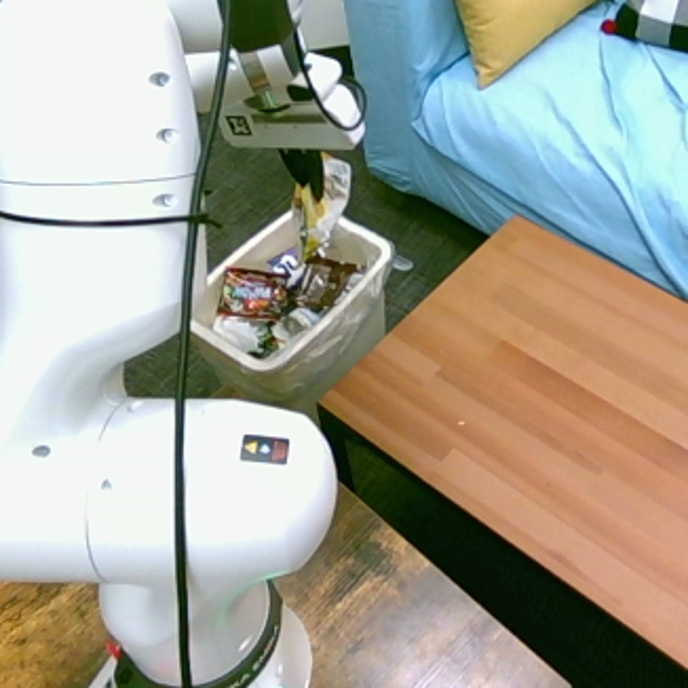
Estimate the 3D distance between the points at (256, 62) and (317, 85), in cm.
12.5
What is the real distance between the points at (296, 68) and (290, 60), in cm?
1.4
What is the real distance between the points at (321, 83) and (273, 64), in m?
0.118
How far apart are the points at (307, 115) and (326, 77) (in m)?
0.058
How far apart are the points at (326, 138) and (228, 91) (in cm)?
18.2
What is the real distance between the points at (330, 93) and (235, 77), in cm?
15.3
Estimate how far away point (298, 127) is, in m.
1.043
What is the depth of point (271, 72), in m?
0.880
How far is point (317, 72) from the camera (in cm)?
100.0
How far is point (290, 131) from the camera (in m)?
1.054
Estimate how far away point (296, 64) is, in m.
0.887
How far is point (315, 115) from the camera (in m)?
1.021
